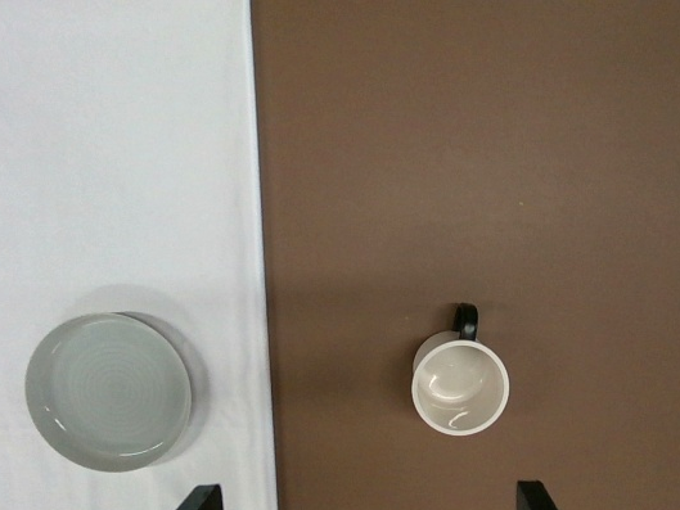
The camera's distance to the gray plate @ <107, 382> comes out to 57 cm.
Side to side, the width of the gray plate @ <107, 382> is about 18 cm.
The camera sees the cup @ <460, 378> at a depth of 57 cm.
